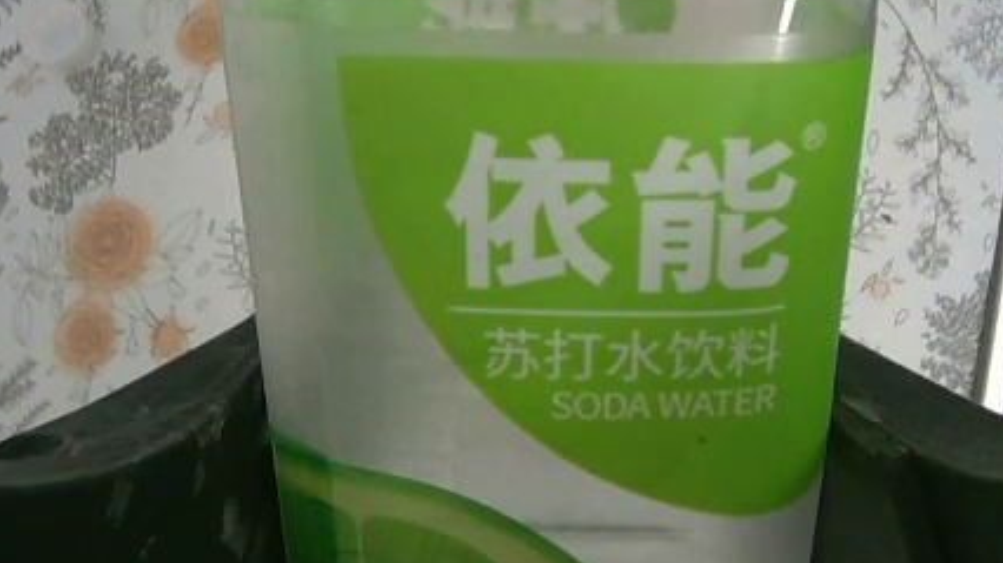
**Bucketing x into two bins where bin 0 is the right half, which does the small white cap at (60,38) fall in, column 0 or column 1? Return JSON.**
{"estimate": "column 1"}

**If the photo were rotated a quarter turn clockwise, would the small white cap at (60,38) end up nearer the top or bottom? Return JSON.**
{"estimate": "top"}

